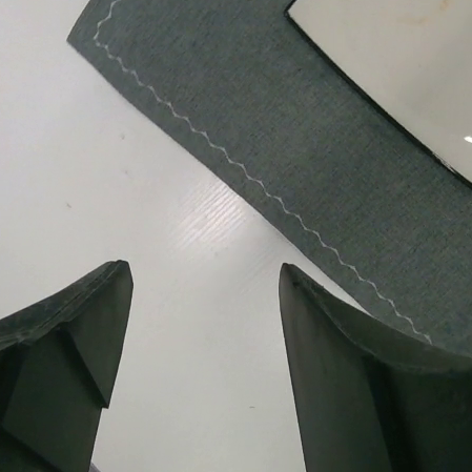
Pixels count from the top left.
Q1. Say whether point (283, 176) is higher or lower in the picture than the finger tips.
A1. Point (283, 176) is higher in the picture.

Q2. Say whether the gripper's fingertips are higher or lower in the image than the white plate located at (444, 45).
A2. In the image, the gripper's fingertips appear lower than the white plate located at (444, 45).

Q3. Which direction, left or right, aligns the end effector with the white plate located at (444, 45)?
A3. Right, judging by the image.

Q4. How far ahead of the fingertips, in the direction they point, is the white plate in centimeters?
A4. Looks like 23.4 cm.

